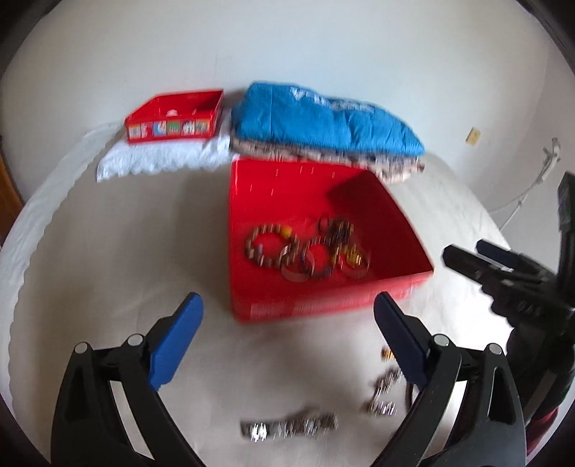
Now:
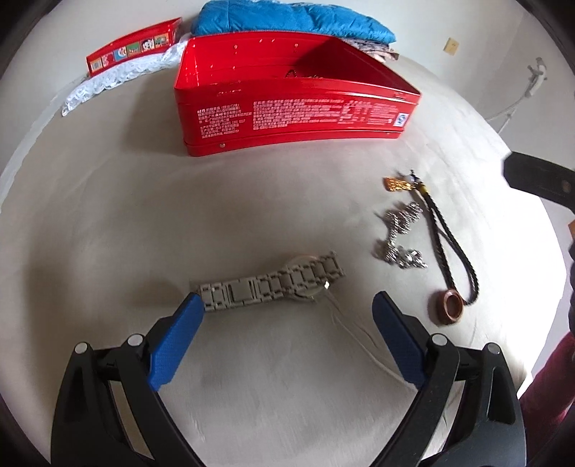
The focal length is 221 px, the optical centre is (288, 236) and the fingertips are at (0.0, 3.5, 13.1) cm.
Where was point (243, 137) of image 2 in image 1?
[281, 306]
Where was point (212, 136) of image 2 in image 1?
[255, 301]
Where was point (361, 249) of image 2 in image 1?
[352, 410]
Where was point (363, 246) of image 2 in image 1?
[354, 408]
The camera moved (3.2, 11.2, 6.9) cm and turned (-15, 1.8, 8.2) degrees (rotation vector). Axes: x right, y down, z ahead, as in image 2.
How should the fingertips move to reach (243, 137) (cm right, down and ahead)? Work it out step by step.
Same point in image 1: (281, 306)
Lens distortion: too large to triangulate
Depth by eye ≈ 17.5 cm
Right of the camera ≈ -3.9 cm
Down from the camera ≈ -8.6 cm
Offset = (right, down, depth) - fingertips = (-3.9, -8.6, 17.5) - (0.0, 3.5, 13.1) = (-3.9, -12.1, 4.4) cm
Between the fingers? no
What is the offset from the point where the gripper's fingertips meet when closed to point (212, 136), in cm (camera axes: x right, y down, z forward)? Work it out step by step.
Same point in image 1: (255, 301)
Lens distortion: too large to triangulate
Depth by eye ≈ 16.3 cm
Right of the camera ≈ -6.4 cm
Down from the camera ≈ -8.3 cm
Offset = (right, down, depth) - fingertips = (-6.4, -8.3, 16.3) - (0.0, 3.5, 13.1) = (-6.4, -11.8, 3.2) cm
Between the fingers? no
